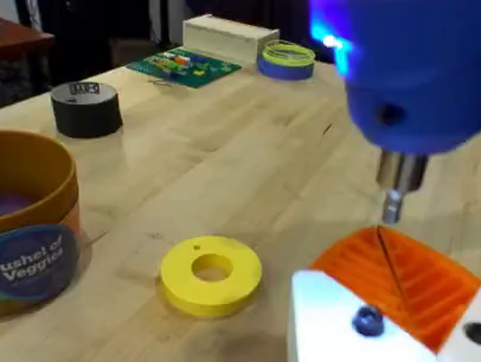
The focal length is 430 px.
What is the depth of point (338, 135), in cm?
67.9
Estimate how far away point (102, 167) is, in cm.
53.3
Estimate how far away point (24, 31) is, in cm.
135.1
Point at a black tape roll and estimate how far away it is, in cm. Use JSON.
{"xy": [85, 109], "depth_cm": 57.0}
